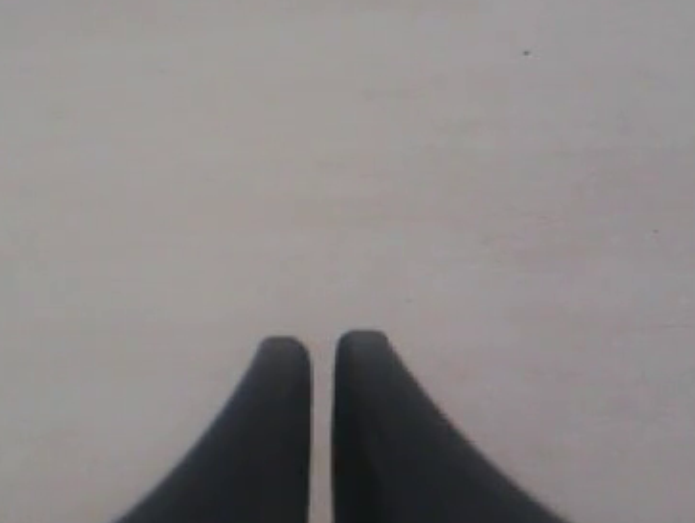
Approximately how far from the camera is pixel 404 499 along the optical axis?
81mm

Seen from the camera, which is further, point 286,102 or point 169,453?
point 286,102

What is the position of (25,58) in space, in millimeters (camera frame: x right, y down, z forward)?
(-181, -114, 521)

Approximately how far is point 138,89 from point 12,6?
6.17 inches

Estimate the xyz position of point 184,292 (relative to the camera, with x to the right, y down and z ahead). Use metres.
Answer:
(-0.062, 0.012, 0.357)

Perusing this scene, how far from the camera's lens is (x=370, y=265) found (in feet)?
1.176

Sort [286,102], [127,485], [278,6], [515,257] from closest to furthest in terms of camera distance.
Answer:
[127,485] → [515,257] → [286,102] → [278,6]

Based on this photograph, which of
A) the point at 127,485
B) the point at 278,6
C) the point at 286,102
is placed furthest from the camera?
the point at 278,6

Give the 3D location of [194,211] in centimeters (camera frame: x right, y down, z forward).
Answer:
(-6.5, -2.1, 39.5)

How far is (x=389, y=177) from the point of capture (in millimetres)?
401

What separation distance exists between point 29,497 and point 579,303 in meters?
0.191

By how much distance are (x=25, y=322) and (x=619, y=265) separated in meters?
0.220

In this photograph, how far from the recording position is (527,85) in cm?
44.7

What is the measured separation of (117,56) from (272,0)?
9.9 cm

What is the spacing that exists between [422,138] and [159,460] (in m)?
0.194

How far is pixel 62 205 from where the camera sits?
0.408m

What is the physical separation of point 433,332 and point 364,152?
0.117 meters

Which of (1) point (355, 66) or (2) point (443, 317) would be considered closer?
(2) point (443, 317)

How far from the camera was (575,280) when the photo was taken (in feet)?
1.121

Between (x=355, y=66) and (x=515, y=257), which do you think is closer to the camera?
(x=515, y=257)

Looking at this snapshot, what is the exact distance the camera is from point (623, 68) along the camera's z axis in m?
0.450

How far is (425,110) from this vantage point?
439 mm

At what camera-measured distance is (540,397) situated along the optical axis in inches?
11.96
